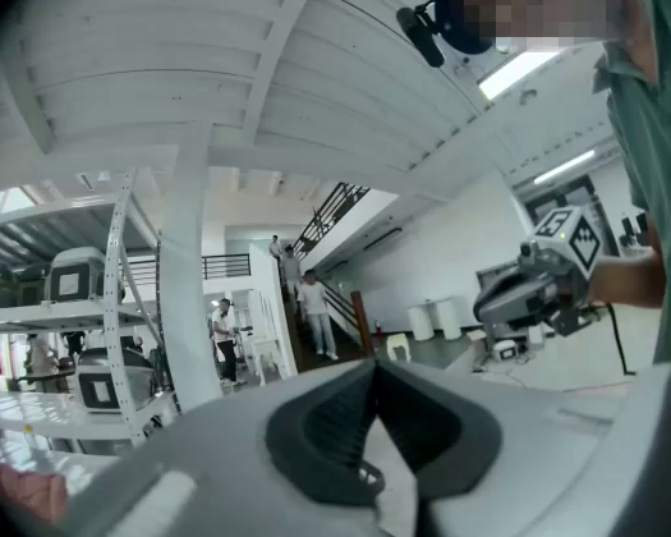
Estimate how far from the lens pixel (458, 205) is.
2.92 m
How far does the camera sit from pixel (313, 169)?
1.82 m
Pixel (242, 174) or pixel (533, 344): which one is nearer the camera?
pixel (533, 344)
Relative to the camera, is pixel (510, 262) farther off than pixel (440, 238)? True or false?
false
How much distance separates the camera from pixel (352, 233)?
3.62 m
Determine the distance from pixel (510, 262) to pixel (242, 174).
7.83 m
